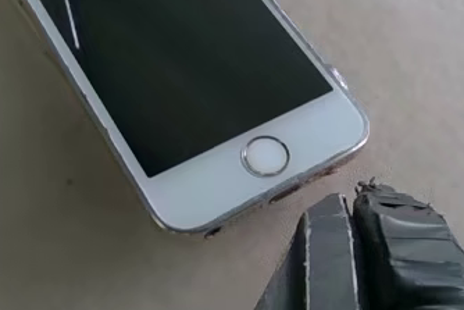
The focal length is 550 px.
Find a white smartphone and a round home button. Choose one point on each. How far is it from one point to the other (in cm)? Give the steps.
White smartphone: at (217, 109), depth ≈ 13.3 cm
Round home button: at (264, 157), depth ≈ 13.1 cm
Gap across the image ≈ 1.7 cm
Depth gap = 13.3 - 13.1 = 0.2 cm
Straight-line distance = sqrt(gap across the image^2 + depth gap^2) = sqrt(1.7^2 + 0.2^2) = 1.7 cm
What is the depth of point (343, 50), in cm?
16.1
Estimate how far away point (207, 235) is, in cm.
12.8
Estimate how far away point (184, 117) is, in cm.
13.0
